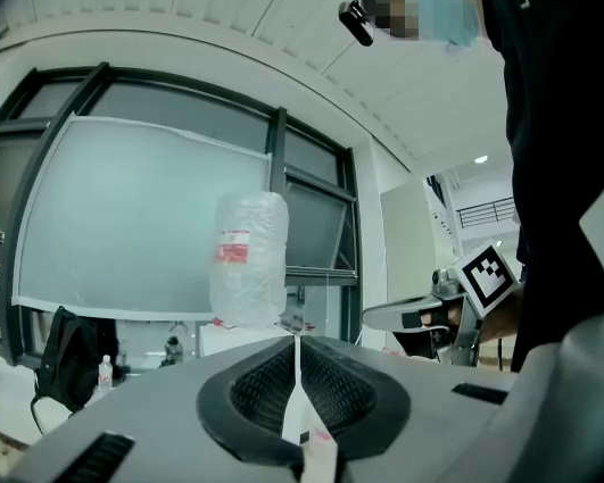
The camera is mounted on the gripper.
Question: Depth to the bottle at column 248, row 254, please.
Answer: 0.51 meters.

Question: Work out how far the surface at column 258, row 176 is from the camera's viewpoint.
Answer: 1.33 meters.

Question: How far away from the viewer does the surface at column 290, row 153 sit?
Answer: 1.70 meters.

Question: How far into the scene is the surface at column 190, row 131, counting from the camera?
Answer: 1.06 meters.

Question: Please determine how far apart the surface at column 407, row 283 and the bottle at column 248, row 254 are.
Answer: 1.32 meters.

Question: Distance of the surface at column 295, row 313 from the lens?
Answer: 1.97 meters.

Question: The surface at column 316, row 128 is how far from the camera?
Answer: 1.81 meters.

